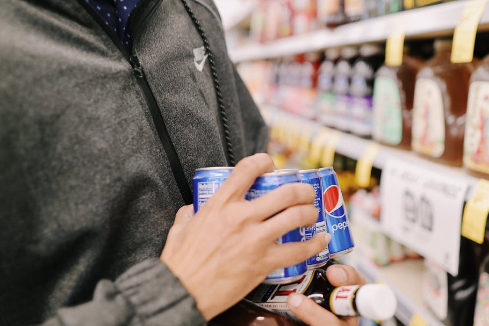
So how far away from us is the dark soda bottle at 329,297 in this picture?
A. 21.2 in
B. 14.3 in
A
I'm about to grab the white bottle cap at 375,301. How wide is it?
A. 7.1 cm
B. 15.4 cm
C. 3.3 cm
C
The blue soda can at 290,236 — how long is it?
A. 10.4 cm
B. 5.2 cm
A
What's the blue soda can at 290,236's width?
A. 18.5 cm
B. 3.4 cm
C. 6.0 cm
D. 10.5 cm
C
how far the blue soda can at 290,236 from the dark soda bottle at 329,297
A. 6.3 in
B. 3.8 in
B
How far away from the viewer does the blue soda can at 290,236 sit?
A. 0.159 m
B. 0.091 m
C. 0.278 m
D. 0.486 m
D
